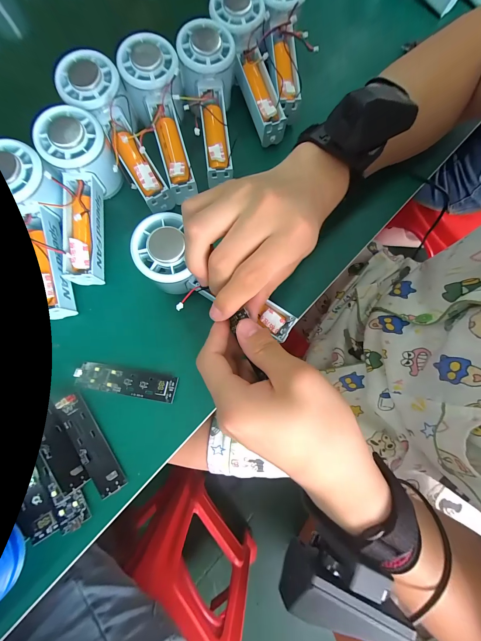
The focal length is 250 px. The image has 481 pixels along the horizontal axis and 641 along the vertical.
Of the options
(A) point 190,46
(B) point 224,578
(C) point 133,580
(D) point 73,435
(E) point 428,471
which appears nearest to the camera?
(D) point 73,435

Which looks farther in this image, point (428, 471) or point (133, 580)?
point (133, 580)

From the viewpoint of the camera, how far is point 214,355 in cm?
17.2

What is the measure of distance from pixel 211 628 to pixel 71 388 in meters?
0.591

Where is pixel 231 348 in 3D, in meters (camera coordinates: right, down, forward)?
(-0.007, 0.022, 0.196)

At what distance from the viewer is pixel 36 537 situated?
7.81 inches

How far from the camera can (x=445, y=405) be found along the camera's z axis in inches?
9.56

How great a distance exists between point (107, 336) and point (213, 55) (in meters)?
0.292

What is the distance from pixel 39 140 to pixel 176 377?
238mm

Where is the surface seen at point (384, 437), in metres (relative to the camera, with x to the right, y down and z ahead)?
(0.187, 0.152, 0.325)

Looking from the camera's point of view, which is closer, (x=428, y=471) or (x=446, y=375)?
(x=446, y=375)

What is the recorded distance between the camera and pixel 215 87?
257 millimetres

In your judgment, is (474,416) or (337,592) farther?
(474,416)

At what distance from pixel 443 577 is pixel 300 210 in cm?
26.2

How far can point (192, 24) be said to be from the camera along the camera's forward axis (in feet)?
0.795

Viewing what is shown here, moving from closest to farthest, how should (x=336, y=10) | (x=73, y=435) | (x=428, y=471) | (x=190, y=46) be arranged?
1. (x=73, y=435)
2. (x=190, y=46)
3. (x=428, y=471)
4. (x=336, y=10)

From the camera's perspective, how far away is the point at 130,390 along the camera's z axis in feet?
0.745

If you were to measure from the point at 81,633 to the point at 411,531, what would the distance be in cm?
46.4

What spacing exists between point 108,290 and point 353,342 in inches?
13.06

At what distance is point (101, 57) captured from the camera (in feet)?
0.753

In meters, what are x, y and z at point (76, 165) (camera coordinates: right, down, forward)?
(-0.143, -0.135, 0.219)

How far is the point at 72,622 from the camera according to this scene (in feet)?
1.106

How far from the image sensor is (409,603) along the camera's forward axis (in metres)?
0.159
